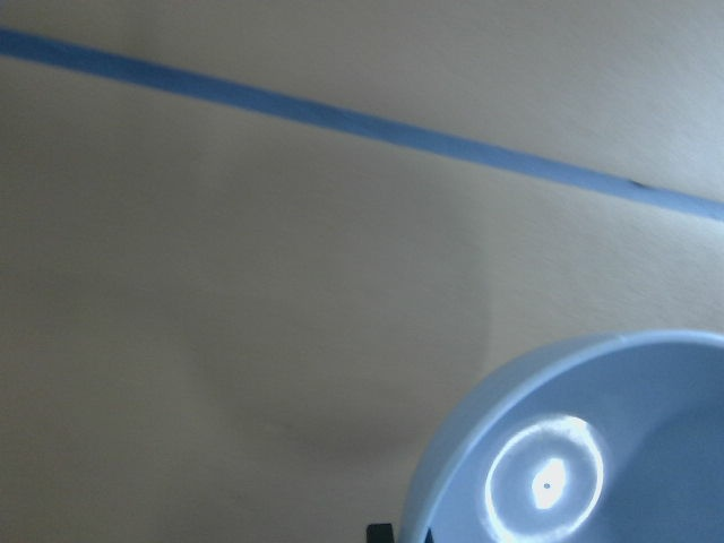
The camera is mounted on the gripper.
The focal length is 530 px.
Operator: From the camera, how far is pixel 129,362? No need to be exact.
Robot: about 192 millimeters
Operator: What's the distance from my viewpoint to pixel 562,422? No need to be exact.
Robot: about 185 millimeters
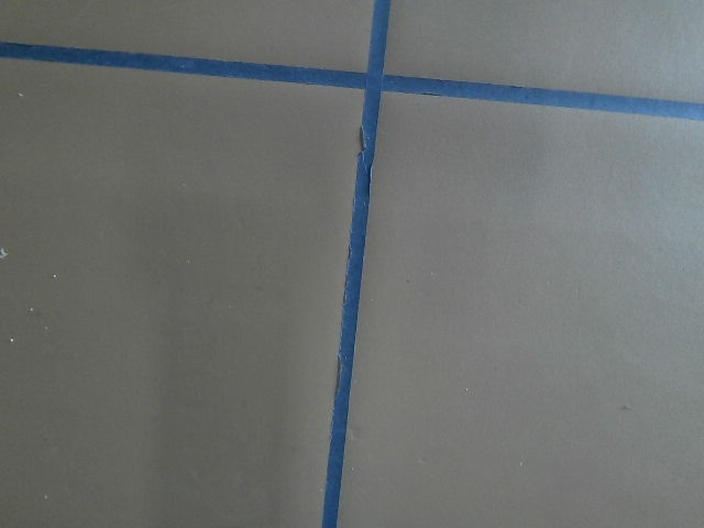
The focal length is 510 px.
Operator: From the camera, how far is pixel 29,281? No need to be exact.
Robot: about 337 millimeters
Operator: What's the distance from my viewpoint to pixel 20,162? No need to be exact.
Robot: about 332 millimeters
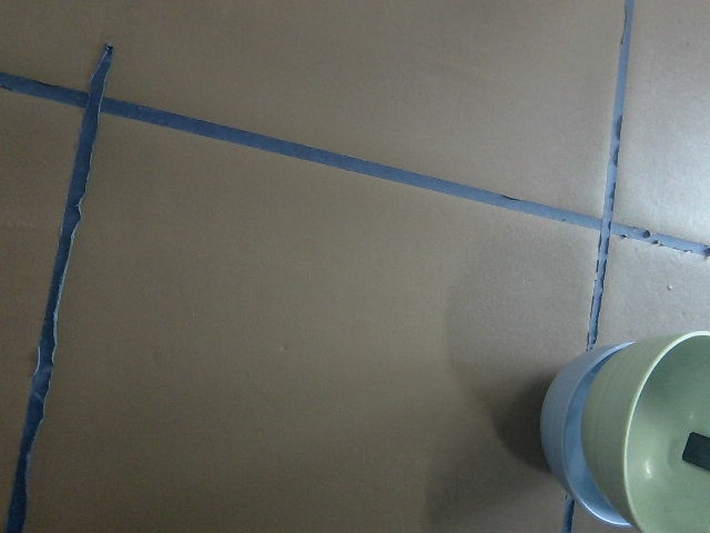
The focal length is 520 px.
Operator: From the camera, how far is pixel 293,287? No need to be exact.
Robot: about 353 millimeters
Operator: What's the distance from my viewpoint to pixel 308,77? No need to be exact.
Robot: about 359 millimeters
